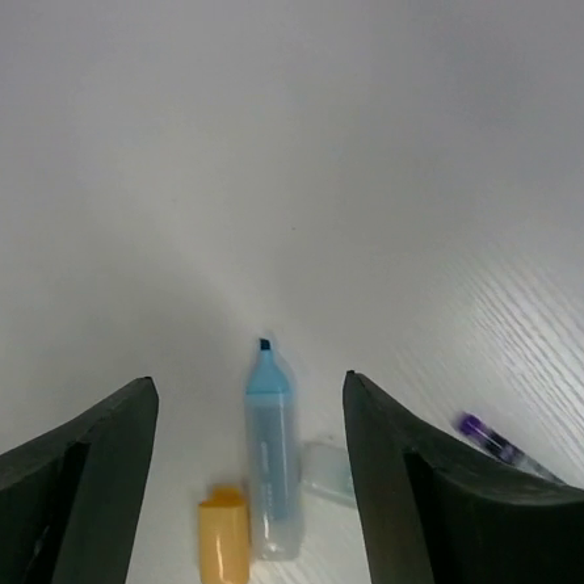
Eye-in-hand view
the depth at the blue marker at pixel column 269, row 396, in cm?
25.1 cm.

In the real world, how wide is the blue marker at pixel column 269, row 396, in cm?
2.3 cm.

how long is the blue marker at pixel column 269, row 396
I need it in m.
0.108 m.

